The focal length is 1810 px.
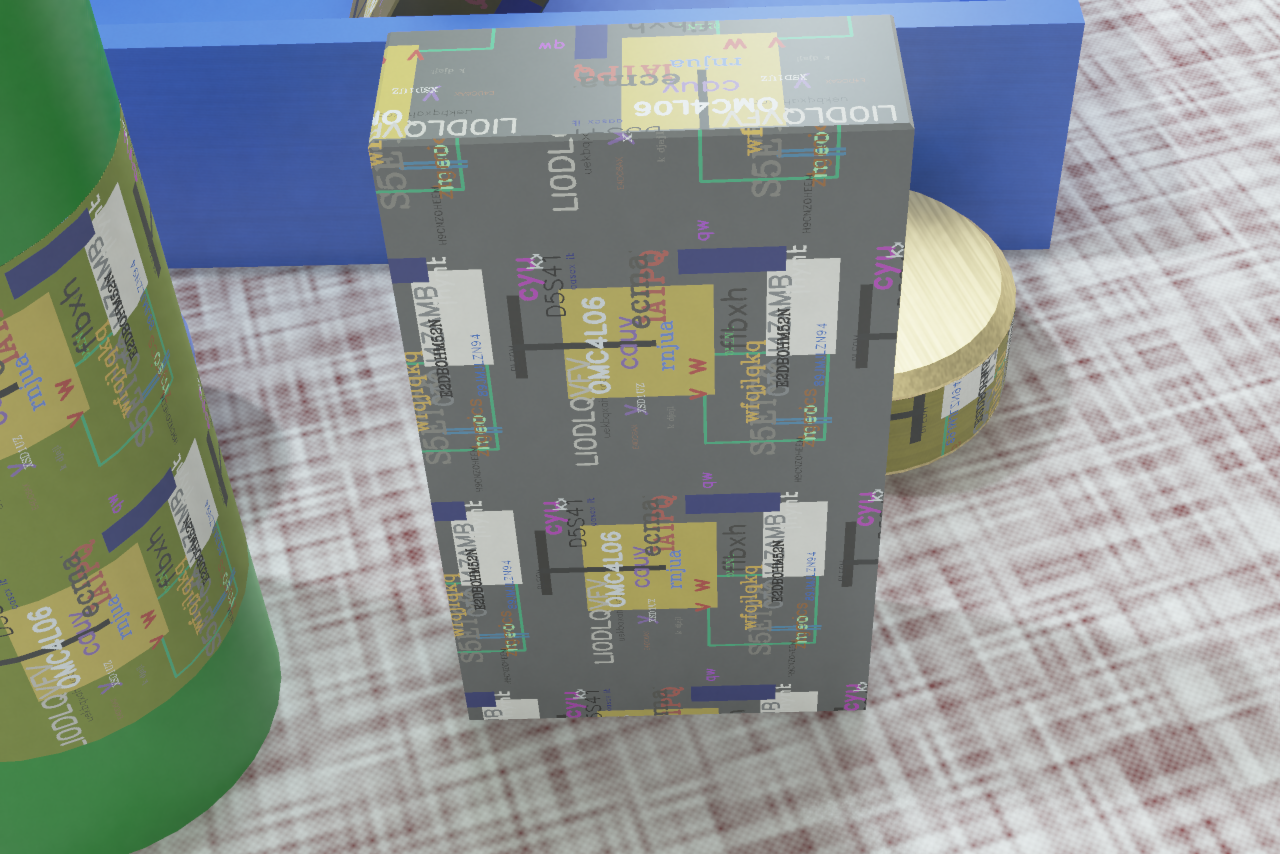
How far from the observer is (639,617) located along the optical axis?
0.383 m

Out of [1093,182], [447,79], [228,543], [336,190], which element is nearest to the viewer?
[447,79]

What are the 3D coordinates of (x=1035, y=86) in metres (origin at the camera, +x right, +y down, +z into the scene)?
(0.105, -0.090, 0.479)

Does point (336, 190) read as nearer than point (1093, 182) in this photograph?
Yes

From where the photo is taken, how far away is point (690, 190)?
0.995 ft

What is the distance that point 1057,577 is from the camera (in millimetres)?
433

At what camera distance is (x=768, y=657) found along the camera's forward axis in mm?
393

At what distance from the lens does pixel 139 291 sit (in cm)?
32.0

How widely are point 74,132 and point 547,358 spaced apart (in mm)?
91

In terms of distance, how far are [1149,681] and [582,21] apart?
21.9 cm

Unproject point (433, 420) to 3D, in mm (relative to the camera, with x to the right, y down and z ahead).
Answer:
(-39, -1, 341)

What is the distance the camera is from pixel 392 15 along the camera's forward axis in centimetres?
50.2

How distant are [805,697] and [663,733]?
3.3cm

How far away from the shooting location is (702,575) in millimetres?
374

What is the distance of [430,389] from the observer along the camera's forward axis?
33.6 centimetres

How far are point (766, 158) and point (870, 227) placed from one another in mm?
23

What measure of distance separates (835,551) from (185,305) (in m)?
0.232

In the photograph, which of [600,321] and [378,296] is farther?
[378,296]

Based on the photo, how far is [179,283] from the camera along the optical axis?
52.2cm

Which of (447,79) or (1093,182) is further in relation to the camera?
(1093,182)

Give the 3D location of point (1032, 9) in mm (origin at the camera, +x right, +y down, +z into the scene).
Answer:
(102, -108, 471)

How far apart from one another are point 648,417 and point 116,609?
0.352ft

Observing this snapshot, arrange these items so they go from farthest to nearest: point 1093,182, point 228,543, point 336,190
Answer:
1. point 1093,182
2. point 336,190
3. point 228,543
